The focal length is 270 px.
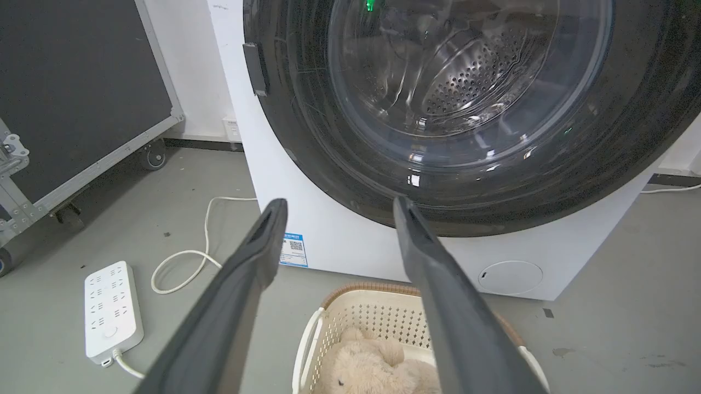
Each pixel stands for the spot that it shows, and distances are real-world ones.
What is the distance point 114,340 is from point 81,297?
8.12 inches

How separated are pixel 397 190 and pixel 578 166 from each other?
0.726ft

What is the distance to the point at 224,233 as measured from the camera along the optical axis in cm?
74.2

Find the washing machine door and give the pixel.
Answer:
(548,181)

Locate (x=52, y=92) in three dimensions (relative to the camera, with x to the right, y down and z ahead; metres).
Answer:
(-0.737, -0.248, 0.623)

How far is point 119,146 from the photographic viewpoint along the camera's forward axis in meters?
0.819

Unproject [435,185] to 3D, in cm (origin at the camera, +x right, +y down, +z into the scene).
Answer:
(12.5, -0.8, 38.0)

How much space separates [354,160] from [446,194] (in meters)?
0.139

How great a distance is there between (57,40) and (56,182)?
1.179ft

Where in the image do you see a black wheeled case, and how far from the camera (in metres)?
(76, 81), 0.673 metres

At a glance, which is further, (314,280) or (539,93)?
(314,280)

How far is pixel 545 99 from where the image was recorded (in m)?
0.332

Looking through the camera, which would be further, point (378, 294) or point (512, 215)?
point (378, 294)

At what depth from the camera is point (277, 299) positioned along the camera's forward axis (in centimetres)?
57.8

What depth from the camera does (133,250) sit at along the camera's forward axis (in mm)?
706

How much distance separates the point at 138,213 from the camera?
32.74 inches

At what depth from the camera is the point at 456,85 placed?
0.362 metres

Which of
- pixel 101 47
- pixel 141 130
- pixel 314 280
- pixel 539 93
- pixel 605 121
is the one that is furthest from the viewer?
pixel 141 130

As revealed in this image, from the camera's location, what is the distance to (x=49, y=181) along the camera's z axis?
0.639 m
